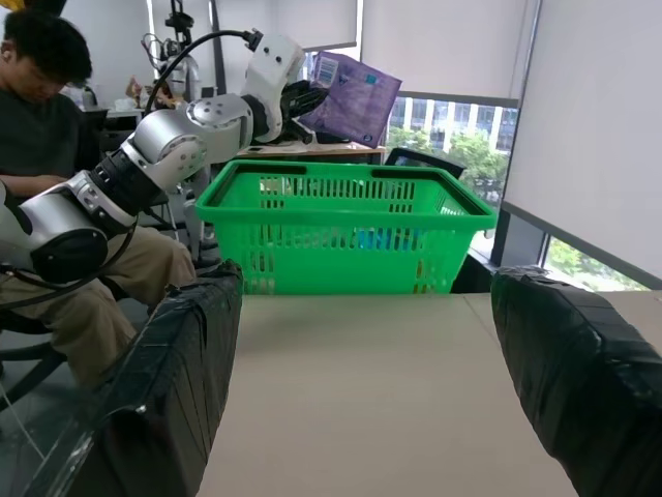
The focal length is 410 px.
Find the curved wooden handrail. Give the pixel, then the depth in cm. I don't see a curved wooden handrail.
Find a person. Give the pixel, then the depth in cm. (40, 104), 106.3cm
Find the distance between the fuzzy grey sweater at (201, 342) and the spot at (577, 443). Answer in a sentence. This image doesn't seem to have a fuzzy grey sweater in it.
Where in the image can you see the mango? No mango in view, so I can't say.
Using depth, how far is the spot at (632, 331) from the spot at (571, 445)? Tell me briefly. Roughly 2.2cm.
